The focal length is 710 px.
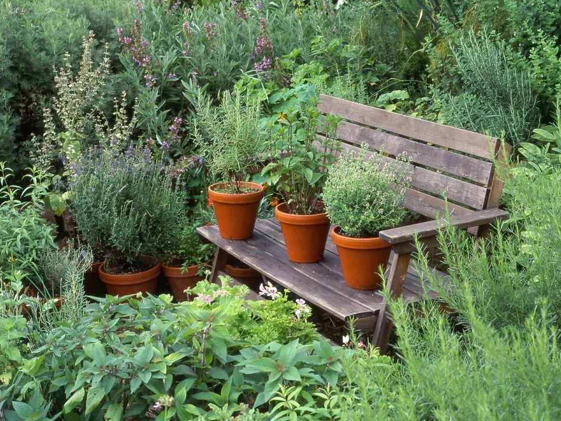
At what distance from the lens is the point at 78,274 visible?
322 cm

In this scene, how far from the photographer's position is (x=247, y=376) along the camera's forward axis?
8.03ft

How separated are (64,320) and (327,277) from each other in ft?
4.15

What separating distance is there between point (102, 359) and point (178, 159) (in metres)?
3.39

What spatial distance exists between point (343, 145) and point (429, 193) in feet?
2.26

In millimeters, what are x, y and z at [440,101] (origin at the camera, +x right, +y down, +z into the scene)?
(971, -664, 4284)

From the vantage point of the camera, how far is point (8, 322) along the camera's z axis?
2637mm

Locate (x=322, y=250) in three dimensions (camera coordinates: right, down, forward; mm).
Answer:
(216, 205, 3692)

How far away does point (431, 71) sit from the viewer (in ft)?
15.0

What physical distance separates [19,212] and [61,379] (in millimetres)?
2629

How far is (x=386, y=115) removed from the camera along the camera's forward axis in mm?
3929

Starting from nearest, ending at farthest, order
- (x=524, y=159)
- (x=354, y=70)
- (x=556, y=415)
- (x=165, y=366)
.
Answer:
(x=556, y=415), (x=165, y=366), (x=524, y=159), (x=354, y=70)

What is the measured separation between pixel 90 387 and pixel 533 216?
5.28ft

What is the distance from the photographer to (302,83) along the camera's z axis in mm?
5348

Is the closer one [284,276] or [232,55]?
[284,276]

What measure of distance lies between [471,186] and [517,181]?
2.91 ft

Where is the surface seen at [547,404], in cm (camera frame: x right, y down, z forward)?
(53, 39, 140)

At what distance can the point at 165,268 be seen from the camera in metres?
4.68

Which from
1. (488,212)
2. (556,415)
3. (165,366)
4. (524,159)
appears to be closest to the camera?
(556,415)

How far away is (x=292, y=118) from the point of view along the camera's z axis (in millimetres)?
3872

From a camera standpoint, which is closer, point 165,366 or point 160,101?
point 165,366

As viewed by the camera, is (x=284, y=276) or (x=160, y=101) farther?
(x=160, y=101)

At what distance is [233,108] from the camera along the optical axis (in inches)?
162
